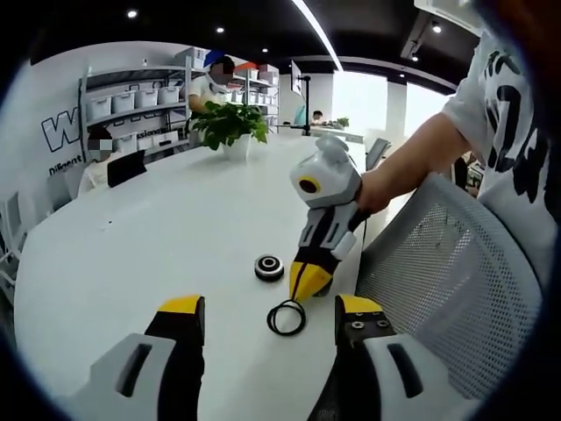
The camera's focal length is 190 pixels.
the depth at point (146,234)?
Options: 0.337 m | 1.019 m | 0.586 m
0.337 m
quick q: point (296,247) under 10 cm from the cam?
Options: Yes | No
No
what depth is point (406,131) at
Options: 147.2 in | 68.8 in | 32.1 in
147.2 in
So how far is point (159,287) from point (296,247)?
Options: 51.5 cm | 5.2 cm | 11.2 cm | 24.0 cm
24.0 cm
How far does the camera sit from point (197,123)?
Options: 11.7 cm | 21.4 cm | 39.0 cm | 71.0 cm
71.0 cm
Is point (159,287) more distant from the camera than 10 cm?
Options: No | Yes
Yes
